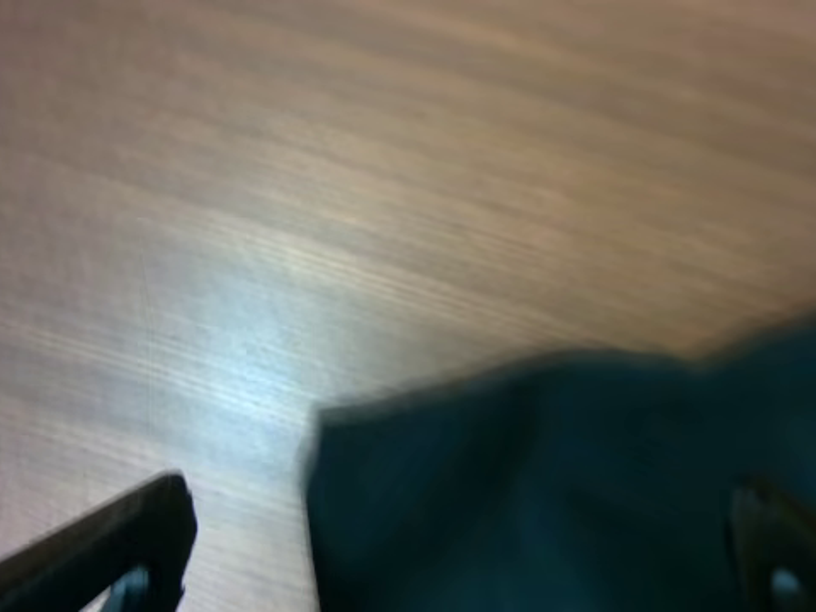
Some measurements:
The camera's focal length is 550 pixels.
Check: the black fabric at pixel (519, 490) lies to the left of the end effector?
no

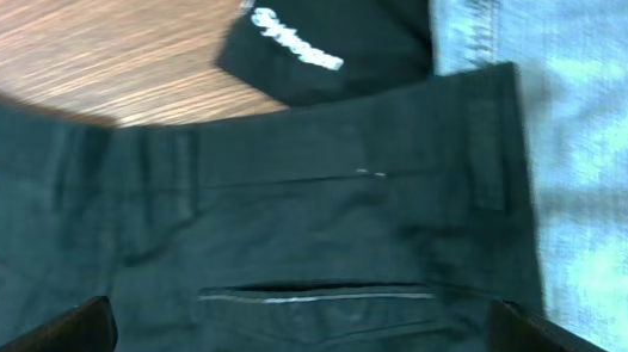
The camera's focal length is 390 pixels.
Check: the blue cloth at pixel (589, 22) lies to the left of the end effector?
no

